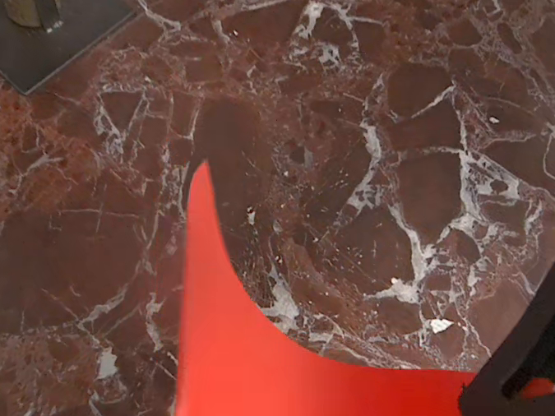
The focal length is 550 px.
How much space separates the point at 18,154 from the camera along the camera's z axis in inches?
17.90

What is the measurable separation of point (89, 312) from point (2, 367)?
0.233 ft

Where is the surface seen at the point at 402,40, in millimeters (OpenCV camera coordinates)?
(117, -155, 571)

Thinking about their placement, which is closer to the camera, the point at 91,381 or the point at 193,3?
the point at 91,381

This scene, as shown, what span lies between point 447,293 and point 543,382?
0.860 feet

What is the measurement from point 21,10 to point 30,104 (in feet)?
0.300

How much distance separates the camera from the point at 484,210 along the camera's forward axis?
492 millimetres

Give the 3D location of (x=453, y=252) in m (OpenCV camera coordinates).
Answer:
(0.134, 0.033, 0.469)

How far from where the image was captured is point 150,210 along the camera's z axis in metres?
0.449

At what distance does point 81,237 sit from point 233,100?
18.4 cm

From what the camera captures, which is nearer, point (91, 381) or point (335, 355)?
point (91, 381)

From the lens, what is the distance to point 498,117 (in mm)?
541

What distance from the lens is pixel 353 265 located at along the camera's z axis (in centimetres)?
45.2

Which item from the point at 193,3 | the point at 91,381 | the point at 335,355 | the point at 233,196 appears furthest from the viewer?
the point at 193,3

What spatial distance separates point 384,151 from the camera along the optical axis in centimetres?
50.6

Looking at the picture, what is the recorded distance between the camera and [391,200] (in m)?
0.485

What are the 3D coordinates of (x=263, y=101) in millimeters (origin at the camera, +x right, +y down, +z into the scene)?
(-17, -93, 516)

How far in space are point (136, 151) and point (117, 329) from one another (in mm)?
150

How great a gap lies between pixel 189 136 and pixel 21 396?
0.793 ft

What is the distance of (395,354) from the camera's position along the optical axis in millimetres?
422

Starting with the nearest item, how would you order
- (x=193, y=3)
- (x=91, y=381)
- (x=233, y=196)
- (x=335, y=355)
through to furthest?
(x=91, y=381)
(x=335, y=355)
(x=233, y=196)
(x=193, y=3)

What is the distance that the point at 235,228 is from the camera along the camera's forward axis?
1.485 feet

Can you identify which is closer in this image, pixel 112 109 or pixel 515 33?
pixel 112 109
